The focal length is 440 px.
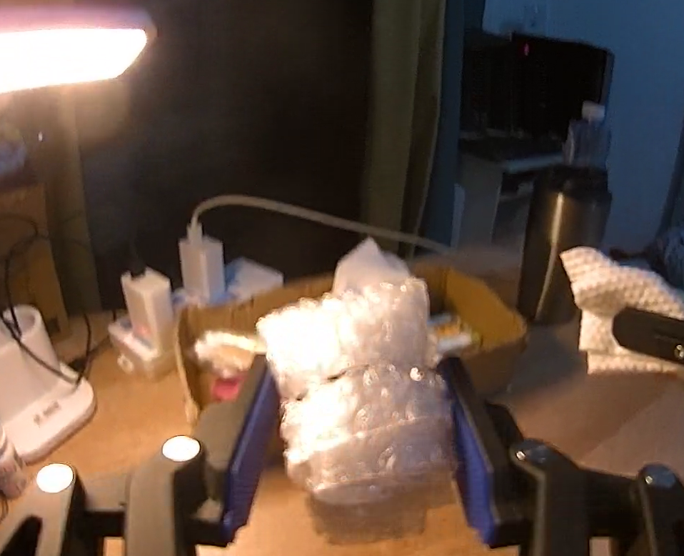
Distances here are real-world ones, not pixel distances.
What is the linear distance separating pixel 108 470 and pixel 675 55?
2.28m

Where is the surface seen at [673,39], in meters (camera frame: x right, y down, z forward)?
(1.488, -1.055, 1.317)

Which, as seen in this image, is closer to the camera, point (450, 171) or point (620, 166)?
point (450, 171)

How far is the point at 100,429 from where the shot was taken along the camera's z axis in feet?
0.99

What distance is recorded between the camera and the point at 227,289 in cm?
45.4

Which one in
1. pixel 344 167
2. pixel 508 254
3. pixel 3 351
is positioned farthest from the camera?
pixel 344 167

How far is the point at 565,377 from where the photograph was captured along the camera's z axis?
1.240 feet

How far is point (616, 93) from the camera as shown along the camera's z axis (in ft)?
5.18

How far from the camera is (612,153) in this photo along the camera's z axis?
170.1cm

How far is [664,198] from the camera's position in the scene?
1637 millimetres

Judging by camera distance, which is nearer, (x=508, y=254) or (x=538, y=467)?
(x=538, y=467)

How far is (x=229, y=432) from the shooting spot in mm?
87

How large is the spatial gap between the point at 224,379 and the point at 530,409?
25.6cm

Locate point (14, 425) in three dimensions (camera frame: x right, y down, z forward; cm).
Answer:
(-26.4, 12.2, 26.5)

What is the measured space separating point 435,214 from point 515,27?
1282 mm

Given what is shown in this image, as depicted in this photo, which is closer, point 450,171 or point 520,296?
point 520,296

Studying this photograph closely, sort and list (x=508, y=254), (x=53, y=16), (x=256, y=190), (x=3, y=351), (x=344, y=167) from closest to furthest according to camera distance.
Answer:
1. (x=53, y=16)
2. (x=3, y=351)
3. (x=508, y=254)
4. (x=256, y=190)
5. (x=344, y=167)

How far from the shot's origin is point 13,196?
0.943ft

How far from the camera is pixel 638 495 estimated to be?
0.205 ft

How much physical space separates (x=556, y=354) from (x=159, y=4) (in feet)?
2.69

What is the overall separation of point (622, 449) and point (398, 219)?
80.3 centimetres

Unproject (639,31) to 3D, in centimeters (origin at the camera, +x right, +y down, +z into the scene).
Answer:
(134.1, -109.9, 140.0)

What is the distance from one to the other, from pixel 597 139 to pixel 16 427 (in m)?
0.70
